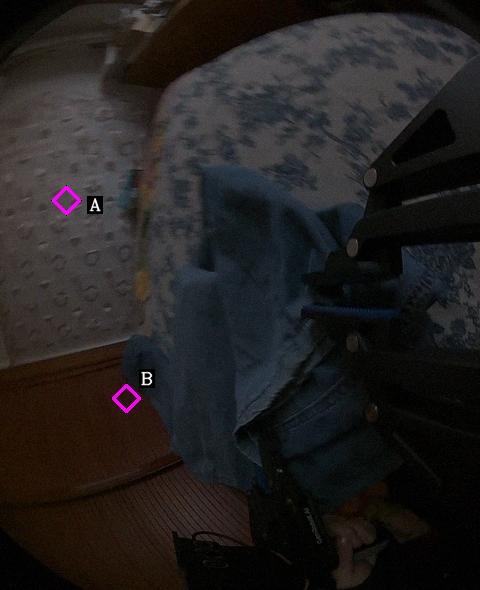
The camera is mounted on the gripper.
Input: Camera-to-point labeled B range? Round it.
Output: 0.87 m
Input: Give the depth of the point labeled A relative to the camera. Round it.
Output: 1.24 m
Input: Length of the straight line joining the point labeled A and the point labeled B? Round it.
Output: 1.55 m
